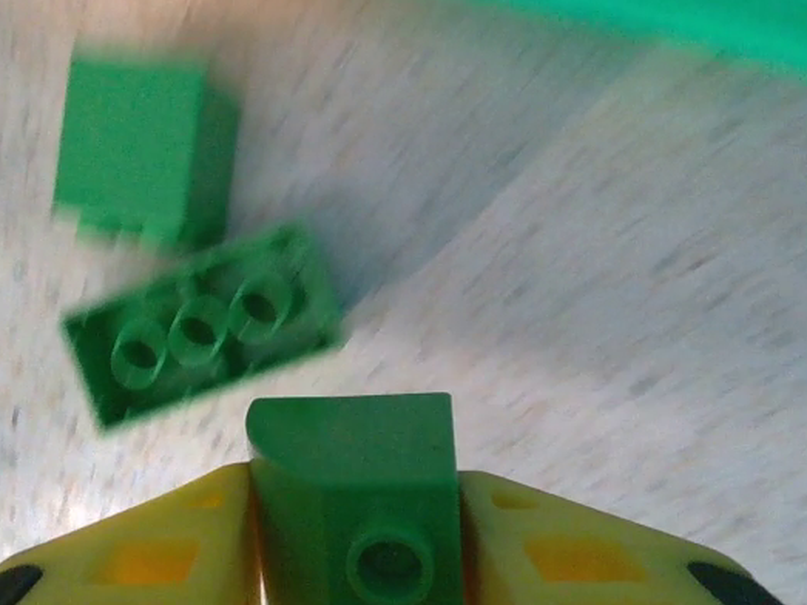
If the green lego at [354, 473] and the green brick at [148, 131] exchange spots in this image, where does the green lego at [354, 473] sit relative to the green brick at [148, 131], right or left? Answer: left
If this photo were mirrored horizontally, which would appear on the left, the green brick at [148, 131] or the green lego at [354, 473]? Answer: the green lego
